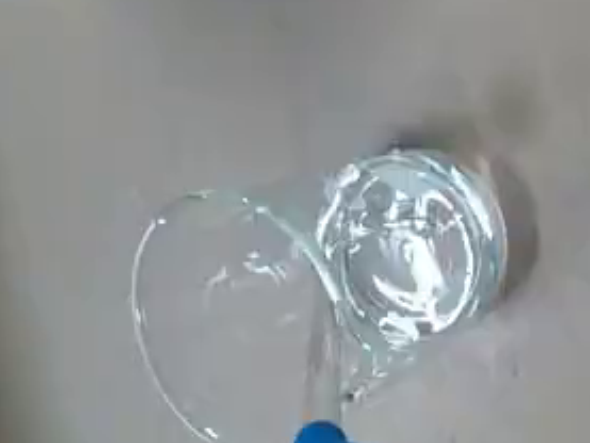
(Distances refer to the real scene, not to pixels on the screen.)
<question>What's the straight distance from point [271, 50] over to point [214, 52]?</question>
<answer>3.5 cm</answer>
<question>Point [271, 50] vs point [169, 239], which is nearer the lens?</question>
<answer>Point [271, 50]</answer>
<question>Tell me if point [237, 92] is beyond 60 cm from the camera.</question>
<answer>No</answer>
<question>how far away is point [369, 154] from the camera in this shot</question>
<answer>36.0 cm</answer>
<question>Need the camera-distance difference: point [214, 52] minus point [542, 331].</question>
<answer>7.4 cm</answer>
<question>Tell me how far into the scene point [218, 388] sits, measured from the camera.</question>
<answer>45.5 cm</answer>
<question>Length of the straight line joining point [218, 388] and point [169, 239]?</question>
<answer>8.5 cm</answer>
